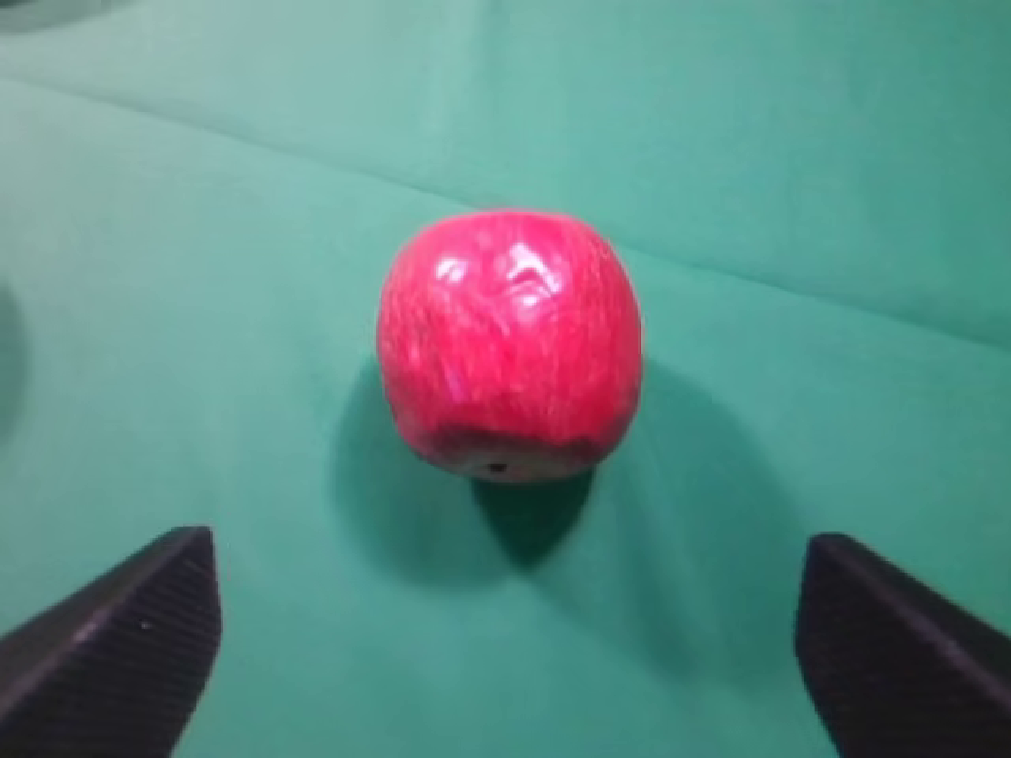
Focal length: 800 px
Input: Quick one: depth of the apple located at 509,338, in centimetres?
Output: 19.7
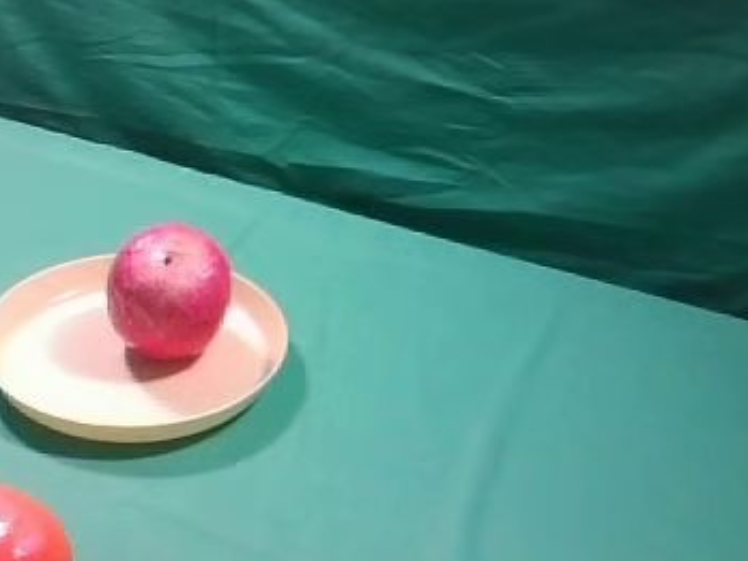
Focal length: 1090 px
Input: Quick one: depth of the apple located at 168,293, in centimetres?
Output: 61.4
